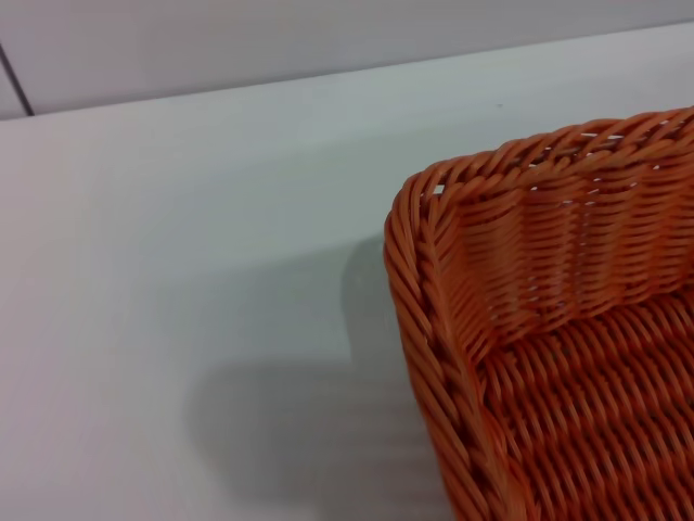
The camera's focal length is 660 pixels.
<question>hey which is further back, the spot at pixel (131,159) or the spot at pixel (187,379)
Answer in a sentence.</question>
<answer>Of the spot at pixel (131,159) and the spot at pixel (187,379), the more remote from the camera is the spot at pixel (131,159).</answer>
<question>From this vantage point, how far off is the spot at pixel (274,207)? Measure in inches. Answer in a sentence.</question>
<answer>From where the picture was taken, the spot at pixel (274,207) is about 13.9 inches away.</answer>
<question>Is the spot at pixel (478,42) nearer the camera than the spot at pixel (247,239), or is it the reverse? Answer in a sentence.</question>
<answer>From the camera's viewpoint, the closer of the spot at pixel (478,42) and the spot at pixel (247,239) is the spot at pixel (247,239).</answer>
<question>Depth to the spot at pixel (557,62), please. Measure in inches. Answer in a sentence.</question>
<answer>The depth at the spot at pixel (557,62) is 16.6 inches.</answer>
